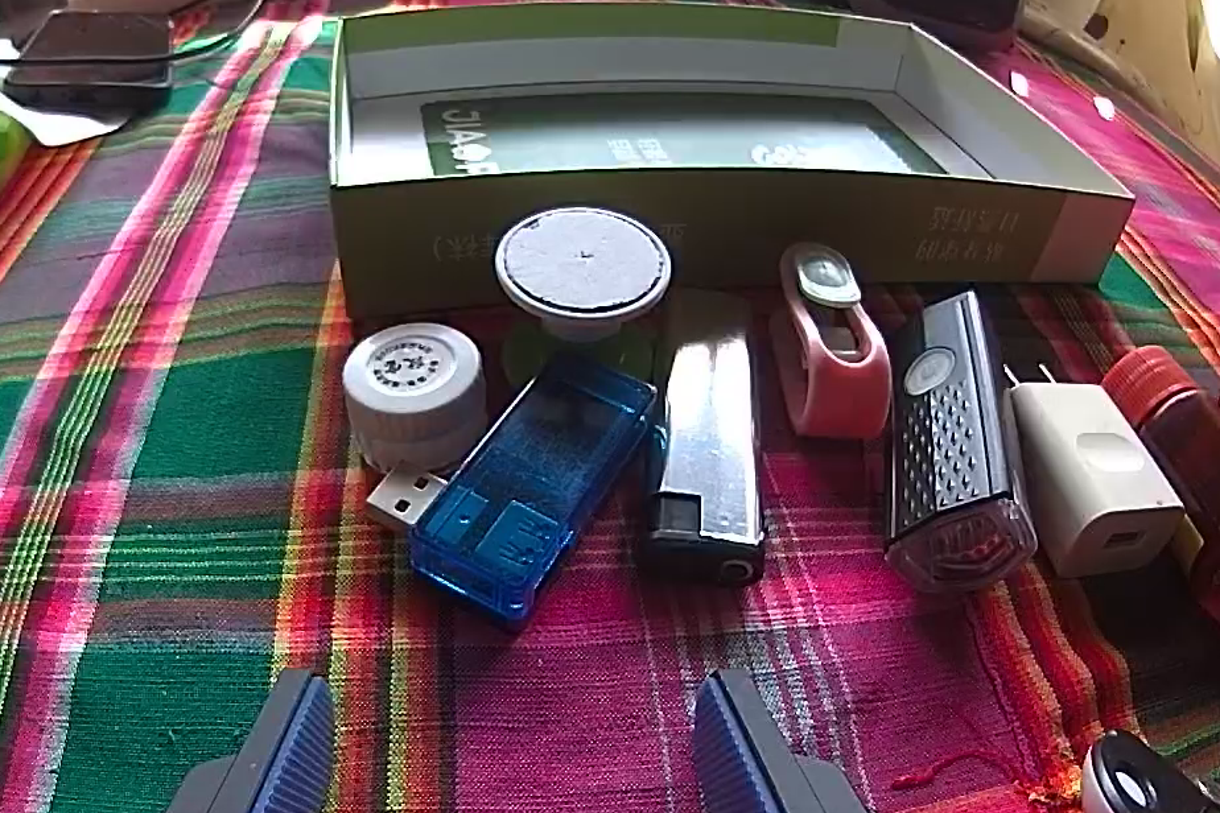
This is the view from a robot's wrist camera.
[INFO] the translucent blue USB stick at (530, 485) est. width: 1 in
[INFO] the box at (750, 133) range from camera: 10 in
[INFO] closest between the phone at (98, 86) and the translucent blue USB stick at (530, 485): The translucent blue USB stick
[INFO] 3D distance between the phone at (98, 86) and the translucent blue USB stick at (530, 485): 11 in
